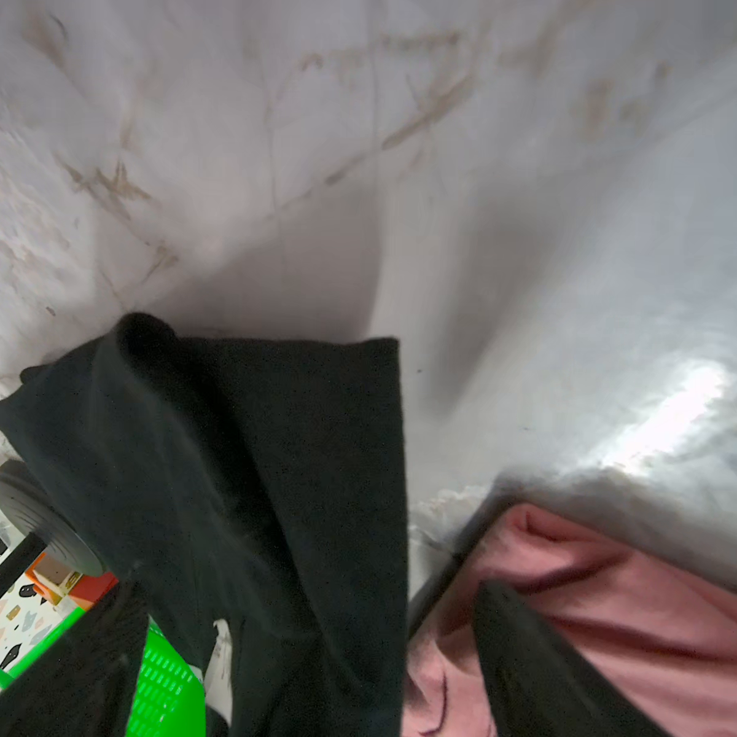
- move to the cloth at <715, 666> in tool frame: right 91mm; down 10mm; back 7mm
